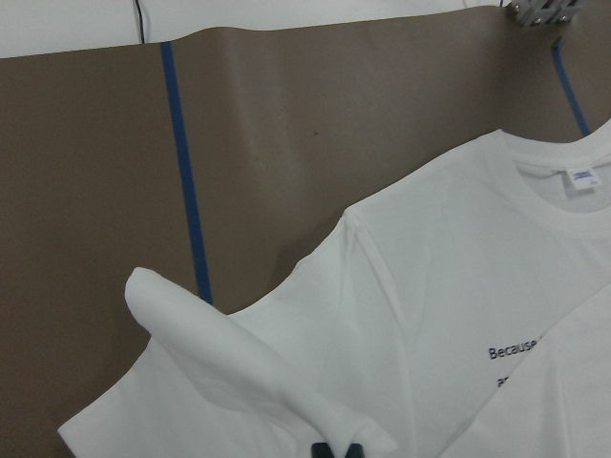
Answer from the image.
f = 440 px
| point-to-point distance the surface at (503, 329)–the surface at (162, 90) | 36.5 centimeters. |
| the surface at (56, 318) → the surface at (178, 219) length | 11.6 centimeters. |
| the surface at (56, 318) depth from viewpoint | 33.2 centimeters. |
| distance the surface at (380, 68) to the surface at (182, 264) | 27.0 centimeters. |
| the surface at (182, 264) depth value | 35.7 centimeters. |
| closest between the surface at (380, 68) and the surface at (178, 219) | The surface at (178, 219). |
| the surface at (162, 90) z-depth | 40.0 centimeters. |
